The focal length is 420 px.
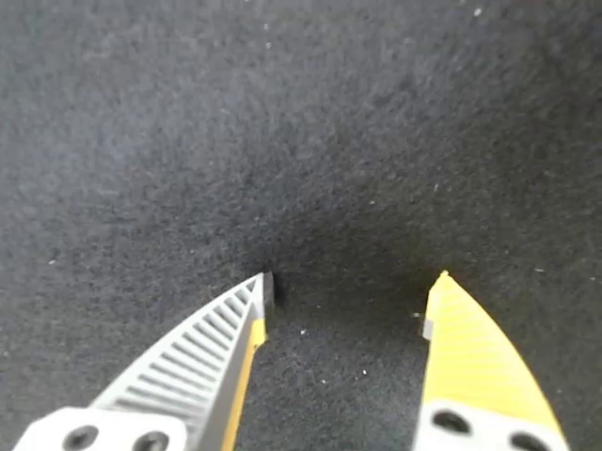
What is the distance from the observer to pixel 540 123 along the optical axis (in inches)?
2.96

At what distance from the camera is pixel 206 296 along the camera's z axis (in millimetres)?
95

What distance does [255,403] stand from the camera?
0.370 ft

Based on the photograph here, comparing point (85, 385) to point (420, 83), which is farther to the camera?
point (85, 385)

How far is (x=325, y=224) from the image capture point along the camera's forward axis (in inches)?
3.40

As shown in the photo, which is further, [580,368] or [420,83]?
[580,368]

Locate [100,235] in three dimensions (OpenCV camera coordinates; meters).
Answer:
(-0.042, 0.002, 0.089)

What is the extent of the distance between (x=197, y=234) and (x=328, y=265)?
1.12 inches

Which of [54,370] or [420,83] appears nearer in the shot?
[420,83]

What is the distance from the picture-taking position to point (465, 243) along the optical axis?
0.088 metres

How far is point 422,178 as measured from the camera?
0.081 m

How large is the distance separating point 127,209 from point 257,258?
0.092 feet

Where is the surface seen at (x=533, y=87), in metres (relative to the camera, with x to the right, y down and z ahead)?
(0.040, -0.023, 0.072)

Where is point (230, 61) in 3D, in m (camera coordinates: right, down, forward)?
(-0.012, -0.028, 0.073)

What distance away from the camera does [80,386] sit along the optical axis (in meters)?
0.110

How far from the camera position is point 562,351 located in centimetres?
10.1

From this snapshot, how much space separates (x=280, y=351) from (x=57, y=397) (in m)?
0.061

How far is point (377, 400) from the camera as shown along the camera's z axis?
110 mm

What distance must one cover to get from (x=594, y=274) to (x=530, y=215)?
0.022 m

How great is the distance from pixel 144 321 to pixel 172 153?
42mm
